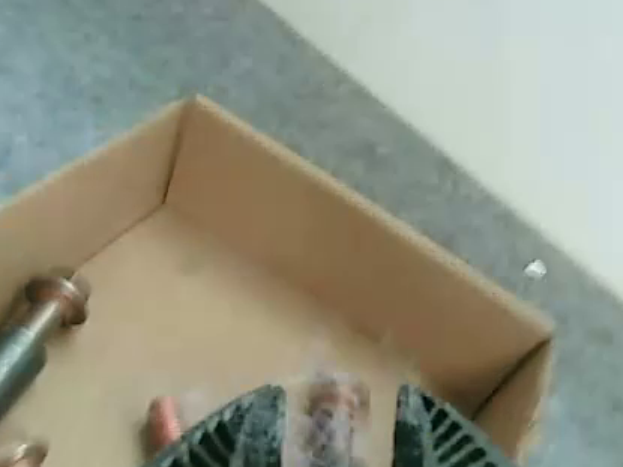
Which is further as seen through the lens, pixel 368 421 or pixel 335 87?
pixel 335 87

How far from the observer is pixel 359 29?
40.3 centimetres

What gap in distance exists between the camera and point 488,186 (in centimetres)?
38.1

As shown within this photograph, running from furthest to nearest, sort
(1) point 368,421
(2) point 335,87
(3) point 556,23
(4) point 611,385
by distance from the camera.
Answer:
(2) point 335,87 > (3) point 556,23 > (4) point 611,385 > (1) point 368,421

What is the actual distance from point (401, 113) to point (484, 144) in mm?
55

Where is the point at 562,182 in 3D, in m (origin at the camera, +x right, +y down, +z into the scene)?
(0.132, -0.027, 0.353)

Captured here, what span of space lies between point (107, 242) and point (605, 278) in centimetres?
25.3

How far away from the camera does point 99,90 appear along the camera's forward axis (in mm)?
323

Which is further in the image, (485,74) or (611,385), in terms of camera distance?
(485,74)

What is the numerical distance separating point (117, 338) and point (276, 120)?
0.167 meters

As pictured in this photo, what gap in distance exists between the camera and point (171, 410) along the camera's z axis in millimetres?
207

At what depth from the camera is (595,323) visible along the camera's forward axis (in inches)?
12.83

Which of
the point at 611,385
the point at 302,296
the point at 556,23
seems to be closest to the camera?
the point at 302,296

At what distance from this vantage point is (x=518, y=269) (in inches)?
13.26

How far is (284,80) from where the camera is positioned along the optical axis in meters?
0.388

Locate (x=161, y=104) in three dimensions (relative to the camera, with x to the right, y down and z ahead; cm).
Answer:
(-7.1, -6.1, 33.2)

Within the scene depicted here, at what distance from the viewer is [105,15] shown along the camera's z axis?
0.369 meters

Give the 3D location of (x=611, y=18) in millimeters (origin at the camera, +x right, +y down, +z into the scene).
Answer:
(138, -99, 314)

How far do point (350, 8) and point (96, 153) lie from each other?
23.1cm

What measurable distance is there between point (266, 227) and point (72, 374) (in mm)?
84

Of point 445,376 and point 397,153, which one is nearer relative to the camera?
point 445,376

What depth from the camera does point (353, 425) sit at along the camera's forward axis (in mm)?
231

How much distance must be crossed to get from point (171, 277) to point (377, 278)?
0.250 feet
